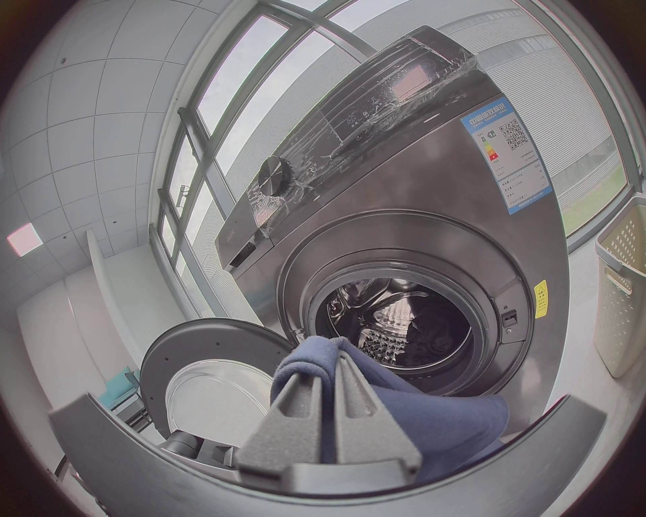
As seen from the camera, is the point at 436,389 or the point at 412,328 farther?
the point at 412,328

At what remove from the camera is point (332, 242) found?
0.809ft

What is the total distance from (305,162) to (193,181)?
215.1cm

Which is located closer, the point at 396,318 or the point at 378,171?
the point at 378,171

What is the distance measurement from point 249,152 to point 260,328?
141.9cm

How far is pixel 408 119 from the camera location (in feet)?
0.451

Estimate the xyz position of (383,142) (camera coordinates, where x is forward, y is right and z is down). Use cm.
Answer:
(16.0, 6.3, -12.2)

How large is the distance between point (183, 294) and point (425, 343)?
415.7cm

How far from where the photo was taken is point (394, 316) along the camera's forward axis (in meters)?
0.558

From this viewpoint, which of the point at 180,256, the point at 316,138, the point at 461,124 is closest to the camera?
the point at 461,124

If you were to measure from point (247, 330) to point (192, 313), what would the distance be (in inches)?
150.31

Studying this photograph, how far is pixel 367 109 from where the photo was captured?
14.9cm

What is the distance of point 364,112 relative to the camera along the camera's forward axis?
0.497 feet

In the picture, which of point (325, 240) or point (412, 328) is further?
point (412, 328)

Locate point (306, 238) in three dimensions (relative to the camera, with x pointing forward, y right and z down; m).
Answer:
(0.259, -0.026, -0.028)

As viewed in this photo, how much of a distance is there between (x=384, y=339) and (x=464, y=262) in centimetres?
48.1

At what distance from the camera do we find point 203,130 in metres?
1.335

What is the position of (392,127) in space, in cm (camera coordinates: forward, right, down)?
(14.7, 7.1, -13.5)

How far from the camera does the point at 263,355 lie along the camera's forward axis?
0.322 m

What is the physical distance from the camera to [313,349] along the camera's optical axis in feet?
0.239

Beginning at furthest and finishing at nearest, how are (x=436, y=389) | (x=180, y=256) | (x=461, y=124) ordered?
(x=180, y=256) > (x=436, y=389) > (x=461, y=124)

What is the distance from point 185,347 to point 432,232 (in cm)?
46.7

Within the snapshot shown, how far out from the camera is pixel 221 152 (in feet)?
4.472
